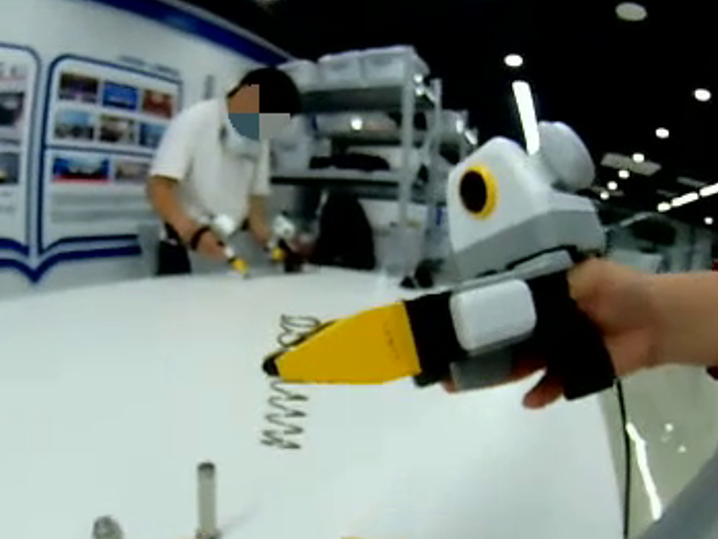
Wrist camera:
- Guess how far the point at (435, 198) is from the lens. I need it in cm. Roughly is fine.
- The depth is 320 cm.
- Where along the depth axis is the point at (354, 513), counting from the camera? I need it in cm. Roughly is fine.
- Roughly 28 cm.
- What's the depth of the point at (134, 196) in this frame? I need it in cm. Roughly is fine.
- Maybe 237 cm.
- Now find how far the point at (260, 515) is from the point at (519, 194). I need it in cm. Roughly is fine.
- Looks like 26 cm.
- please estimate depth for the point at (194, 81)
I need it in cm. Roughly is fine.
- That's 269 cm.
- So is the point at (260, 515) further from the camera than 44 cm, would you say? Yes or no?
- No.
